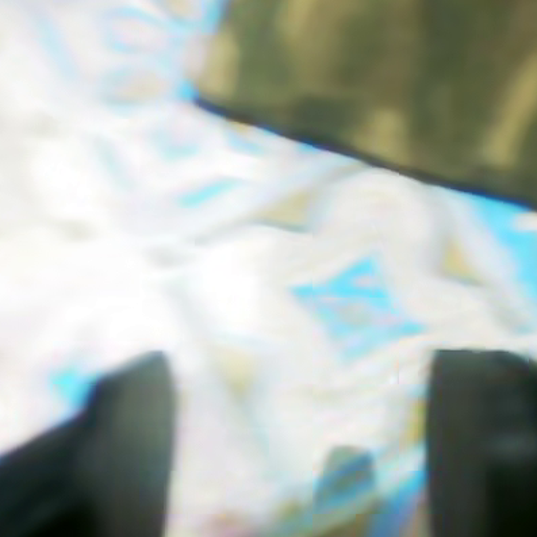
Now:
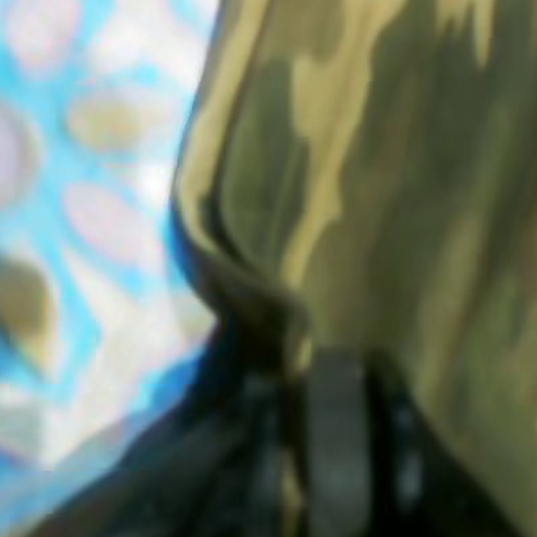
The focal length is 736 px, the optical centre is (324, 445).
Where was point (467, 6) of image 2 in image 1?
out of view
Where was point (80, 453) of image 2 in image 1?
[271, 176]
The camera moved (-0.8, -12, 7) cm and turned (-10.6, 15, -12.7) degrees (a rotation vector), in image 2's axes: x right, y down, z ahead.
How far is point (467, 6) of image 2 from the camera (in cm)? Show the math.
Same point in image 1: out of view, so can't triangulate
Depth by eye ≈ 14.1 cm
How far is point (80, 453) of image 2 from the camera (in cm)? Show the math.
Same point in image 1: (271, 176)
Lens distortion: small
Corrected for the turn = (271, 176) rotated by (10.6, -15, 12.7) degrees = (143, -38)
Disparity in y = -38 - 453 = -491 px
Pixels from centre = -38 - 445 = -483 px
Depth = (focal length × move down - pixels from centre × move ahead) / disparity = (736 × (-12) - (-483) × 7) / (-491) = (-8832 - (-3381)) / (-491) = -5451 / (-491) = 11.1 cm
